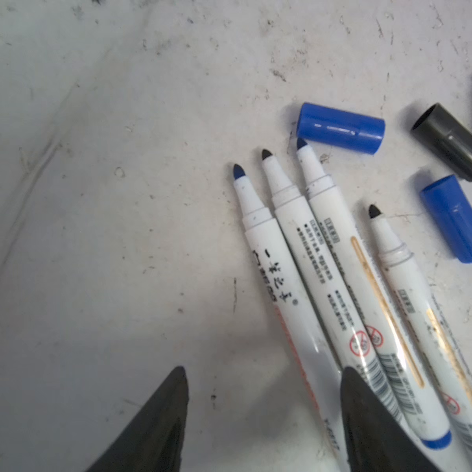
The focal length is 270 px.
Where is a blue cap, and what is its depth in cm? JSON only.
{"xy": [340, 128], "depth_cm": 10.7}
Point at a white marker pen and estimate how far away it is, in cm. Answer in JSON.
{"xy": [421, 407], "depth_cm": 10.0}
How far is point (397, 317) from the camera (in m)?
0.10
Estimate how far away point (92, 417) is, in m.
0.10
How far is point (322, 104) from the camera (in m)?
0.12
